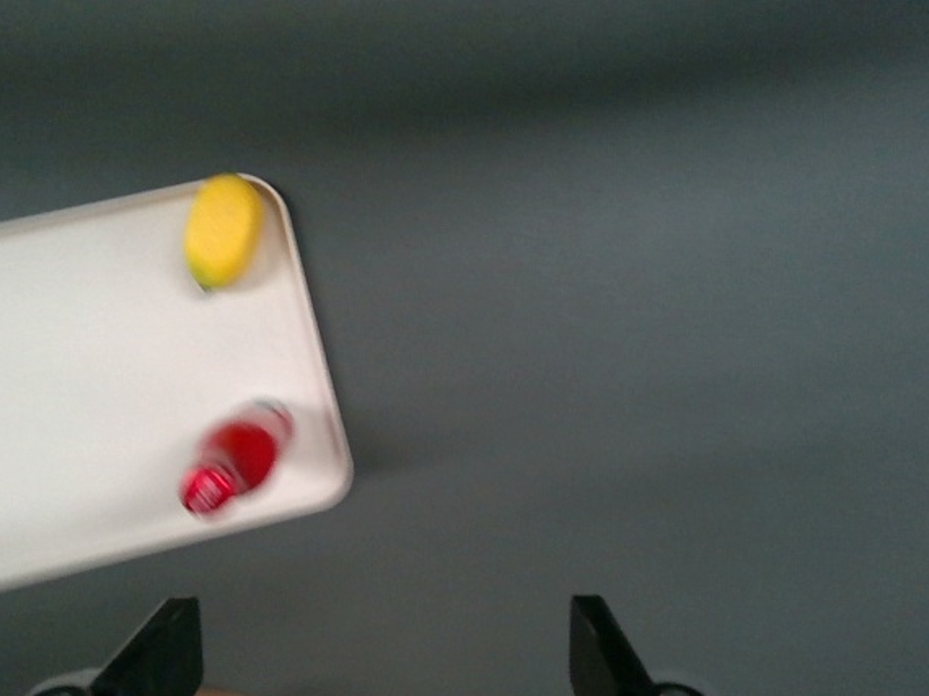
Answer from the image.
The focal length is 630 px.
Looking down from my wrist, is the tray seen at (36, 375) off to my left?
yes

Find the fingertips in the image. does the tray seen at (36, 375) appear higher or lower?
higher

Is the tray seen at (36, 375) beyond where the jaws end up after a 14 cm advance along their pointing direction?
yes

